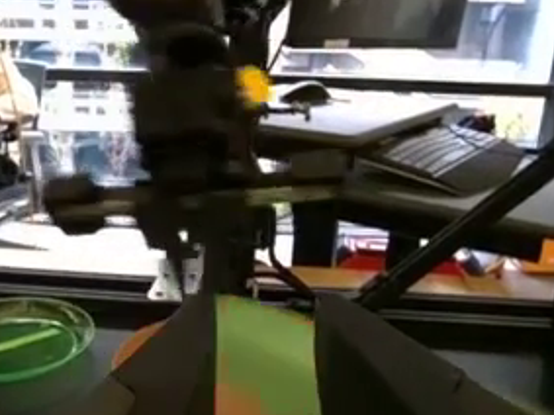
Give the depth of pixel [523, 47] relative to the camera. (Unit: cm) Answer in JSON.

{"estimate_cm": 340.3}

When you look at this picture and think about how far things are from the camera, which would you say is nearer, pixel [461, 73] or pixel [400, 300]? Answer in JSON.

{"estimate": "pixel [400, 300]"}

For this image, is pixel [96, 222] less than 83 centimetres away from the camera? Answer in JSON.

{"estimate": true}

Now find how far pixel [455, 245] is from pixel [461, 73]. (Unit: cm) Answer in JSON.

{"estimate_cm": 294.8}

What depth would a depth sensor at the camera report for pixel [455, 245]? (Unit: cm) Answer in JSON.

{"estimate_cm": 66.6}

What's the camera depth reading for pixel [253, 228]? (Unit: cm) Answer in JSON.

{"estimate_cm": 39.0}

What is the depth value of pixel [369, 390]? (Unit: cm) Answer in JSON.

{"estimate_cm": 8.0}

